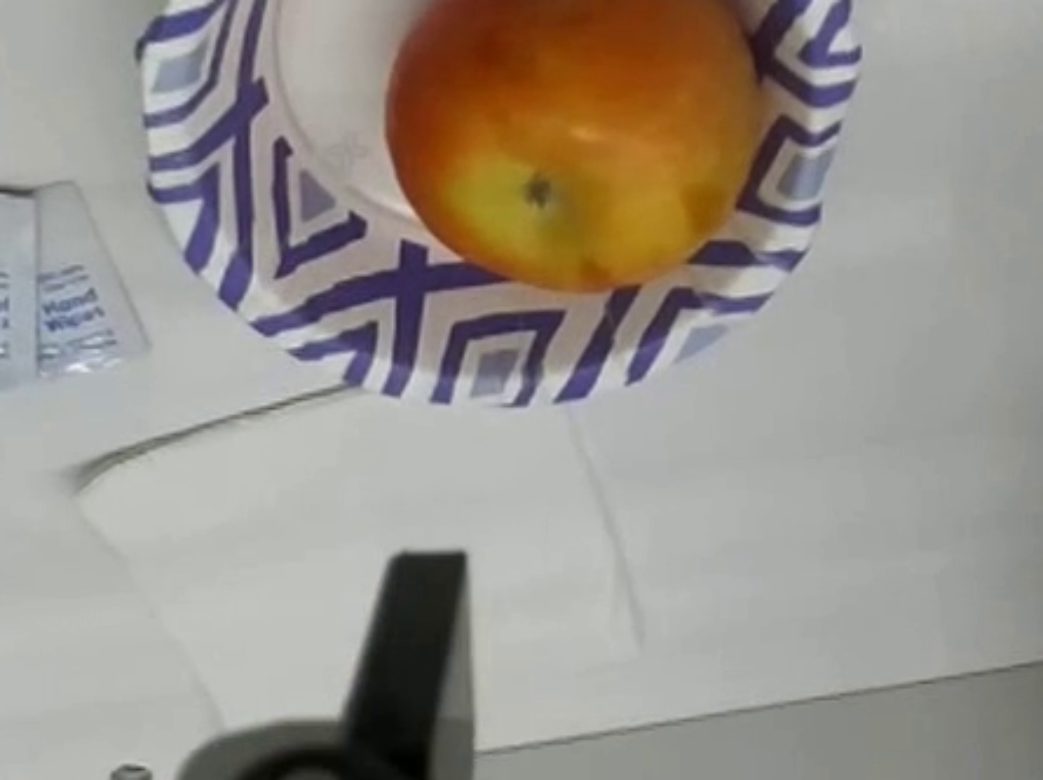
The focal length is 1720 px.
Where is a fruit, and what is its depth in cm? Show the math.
Location: (568, 85)
Edges: (398, 53), (747, 169)
Size in pixels = sqrt((747 - 398)^2 + (169 - 53)^2) = 368 px
Physical size ≈ 7.4 cm
Distance from the camera = focal length * physical size / size in pixels = 1720 * 7.4 / 368 = 34.6 cm
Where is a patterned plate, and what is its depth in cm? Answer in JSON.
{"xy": [317, 256], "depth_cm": 38.2}
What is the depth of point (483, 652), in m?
0.51
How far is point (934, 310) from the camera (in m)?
0.45
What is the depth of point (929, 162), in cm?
41.8
